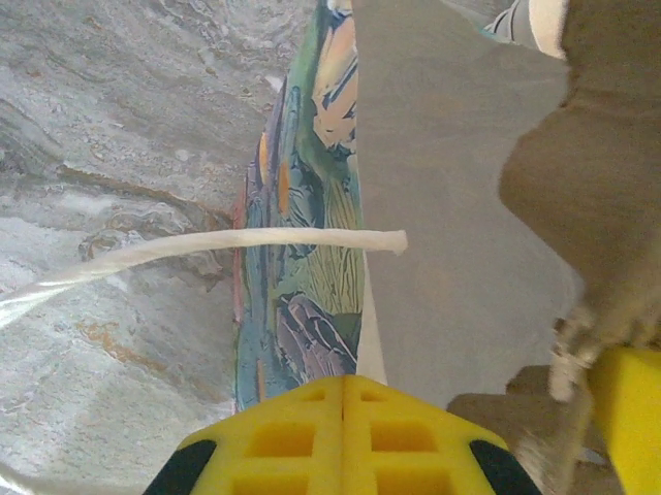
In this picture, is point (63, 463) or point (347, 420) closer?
point (347, 420)

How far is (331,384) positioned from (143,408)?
0.912 feet

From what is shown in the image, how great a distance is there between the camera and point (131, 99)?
0.330m

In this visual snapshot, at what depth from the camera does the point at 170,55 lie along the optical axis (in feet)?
1.137

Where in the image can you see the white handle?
[226, 242]

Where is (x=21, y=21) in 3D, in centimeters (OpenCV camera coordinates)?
(-24.1, -17.4, 30.8)

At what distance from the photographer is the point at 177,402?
31.2 cm

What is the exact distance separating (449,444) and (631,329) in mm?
71

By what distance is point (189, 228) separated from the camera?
334 millimetres

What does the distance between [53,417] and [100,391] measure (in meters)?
0.032

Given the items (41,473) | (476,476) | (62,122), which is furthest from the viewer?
(62,122)

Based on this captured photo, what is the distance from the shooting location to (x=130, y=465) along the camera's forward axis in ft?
0.967

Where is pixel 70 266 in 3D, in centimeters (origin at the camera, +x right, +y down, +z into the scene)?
(-19.5, 1.4, 29.5)

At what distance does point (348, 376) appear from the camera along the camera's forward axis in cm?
8.8

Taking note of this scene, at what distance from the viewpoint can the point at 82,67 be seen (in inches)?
12.57

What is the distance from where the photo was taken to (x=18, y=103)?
0.299 meters

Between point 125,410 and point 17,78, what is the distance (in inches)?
10.33

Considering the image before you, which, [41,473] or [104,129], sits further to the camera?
[104,129]
